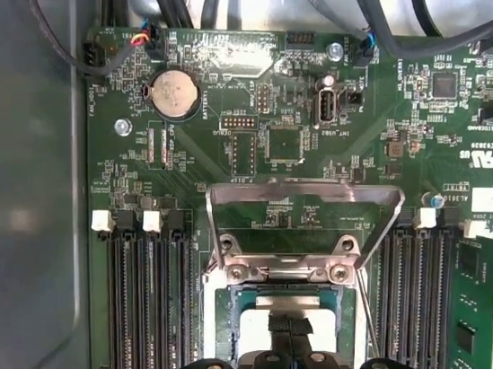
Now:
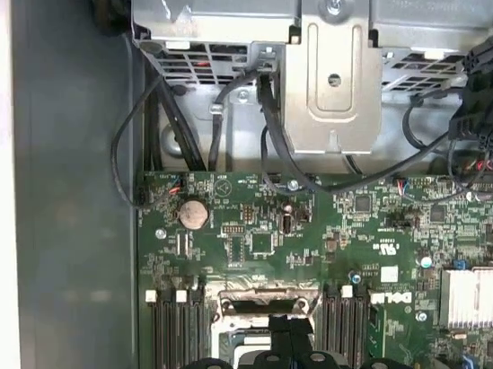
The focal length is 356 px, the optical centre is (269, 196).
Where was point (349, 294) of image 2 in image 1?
[431, 223]
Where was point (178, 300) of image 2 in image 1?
[146, 229]
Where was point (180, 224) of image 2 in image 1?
[153, 112]
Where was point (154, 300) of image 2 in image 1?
[106, 228]
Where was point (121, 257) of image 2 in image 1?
[49, 149]
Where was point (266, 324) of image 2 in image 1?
[289, 277]
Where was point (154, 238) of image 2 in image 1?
[112, 134]
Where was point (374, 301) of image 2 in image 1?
[471, 234]
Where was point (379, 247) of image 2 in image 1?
[470, 155]
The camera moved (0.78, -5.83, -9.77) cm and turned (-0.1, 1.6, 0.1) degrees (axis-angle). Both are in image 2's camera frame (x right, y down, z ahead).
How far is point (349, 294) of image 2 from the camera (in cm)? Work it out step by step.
Same point in image 1: (431, 223)
Lens distortion: small
Corrected for the turn = (431, 223) rotated by (0.1, -1.6, -0.1) degrees = (419, 222)
Shift in y = 222 − 294 = -72 px
Pixels from centre = 222 − 196 = 26 px
Depth = (focal length × move down − pixels from centre × move ahead) / shift = (356 × (-5.83) − 26 × (-9.77)) / (-72) = (-2075.48 − (-254.02)) / (-72) = -1821.46 / (-72) = 25.3 cm
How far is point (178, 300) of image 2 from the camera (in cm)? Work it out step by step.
Same point in image 1: (146, 229)
Lens distortion: small
Corrected for the turn = (146, 229) rotated by (0.1, -1.6, -0.1) degrees = (135, 229)
Shift in y = 229 − 300 = -71 px
Pixels from centre = 229 − 196 = 33 px
Depth = (focal length × move down − pixels from centre × move ahead) / shift = (356 × (-5.83) − 33 × (-9.77)) / (-71) = (-2075.48 − (-322.41)) / (-71) = -1753.07 / (-71) = 24.7 cm
